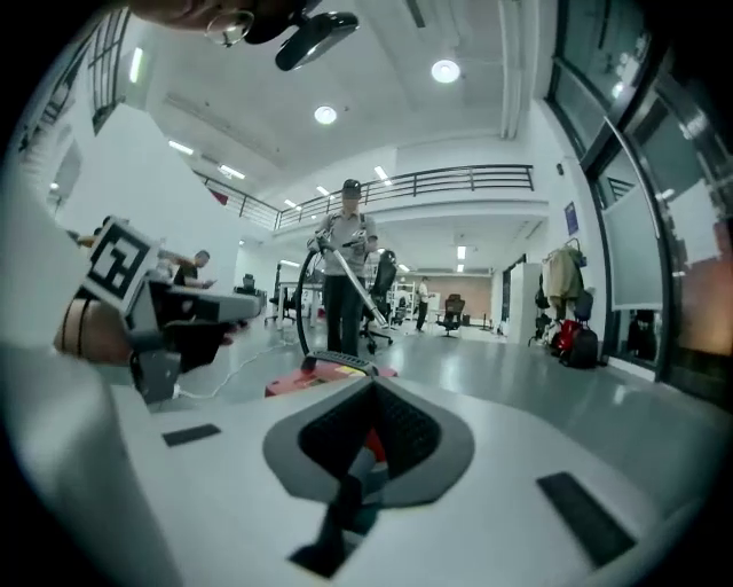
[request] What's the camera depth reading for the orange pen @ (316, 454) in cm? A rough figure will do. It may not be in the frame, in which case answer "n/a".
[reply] n/a
